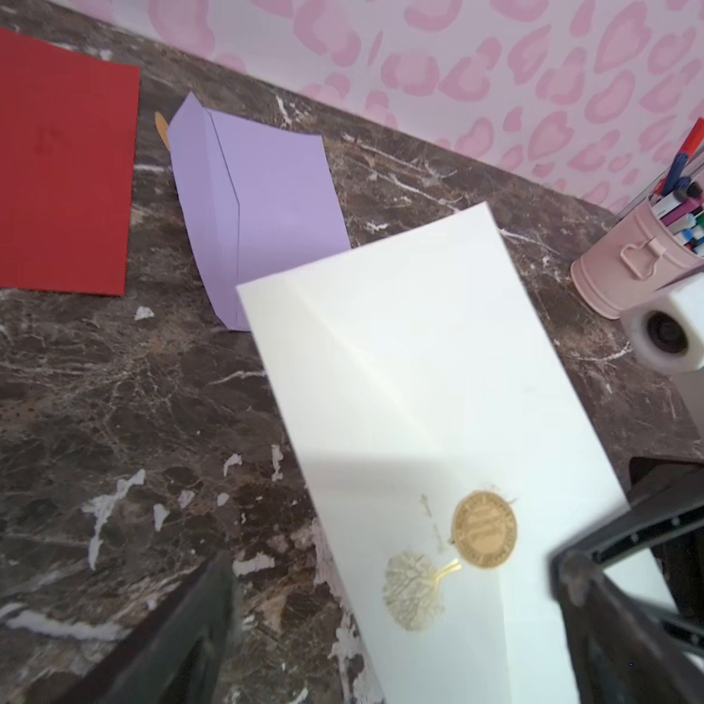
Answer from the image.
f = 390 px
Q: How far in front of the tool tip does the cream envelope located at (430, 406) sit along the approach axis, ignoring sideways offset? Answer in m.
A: Estimated 0.059 m.
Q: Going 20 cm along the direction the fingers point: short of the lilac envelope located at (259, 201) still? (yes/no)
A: Yes.
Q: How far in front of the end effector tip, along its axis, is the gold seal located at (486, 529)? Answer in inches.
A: About 1.4 in.
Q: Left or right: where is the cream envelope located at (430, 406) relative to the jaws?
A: Right for the cream envelope located at (430, 406).
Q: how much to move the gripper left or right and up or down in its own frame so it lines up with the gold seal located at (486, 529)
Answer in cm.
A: To center the gold seal located at (486, 529) on the tool axis, the gripper moves 3.1 cm right and 2.8 cm down.
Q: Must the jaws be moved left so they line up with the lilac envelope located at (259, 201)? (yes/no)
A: Yes.
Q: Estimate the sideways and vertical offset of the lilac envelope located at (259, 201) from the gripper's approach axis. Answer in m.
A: Move the gripper 0.112 m left and 0.045 m up.
